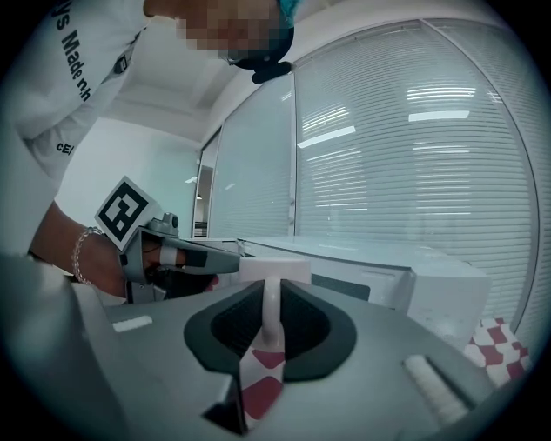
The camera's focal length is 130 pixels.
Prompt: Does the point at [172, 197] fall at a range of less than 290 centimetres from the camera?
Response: yes

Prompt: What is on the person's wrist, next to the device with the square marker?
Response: A chain bracelet

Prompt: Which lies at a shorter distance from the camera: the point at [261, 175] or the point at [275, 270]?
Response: the point at [275, 270]

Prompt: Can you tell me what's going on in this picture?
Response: A wide-angle view from a gripper shows a person in a white top leaning over at the left, wearing a device with a black-and-white square marker near their hand, in a room with large blind-covered glass panels.

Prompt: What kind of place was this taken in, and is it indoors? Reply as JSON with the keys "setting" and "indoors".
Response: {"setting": "room with glass panels and blinds", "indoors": true}

